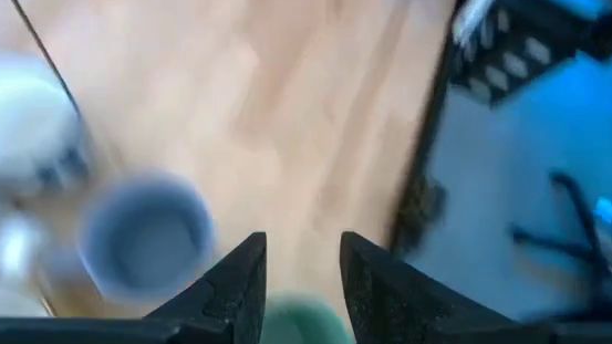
<question>How would you describe where the white mug at (6, 120) is, relative to the fingers, on all three gripper axes?
(A) right: 20.0 cm / up: 1.1 cm / forward: 15.8 cm
(B) left: 20.0 cm / up: 1.1 cm / forward: 15.8 cm</question>
<answer>(B) left: 20.0 cm / up: 1.1 cm / forward: 15.8 cm</answer>
<question>Figure out the distance from the fingertips to the green mug at (293, 334).
(A) 27.5 cm
(B) 50.9 cm</question>
<answer>(A) 27.5 cm</answer>
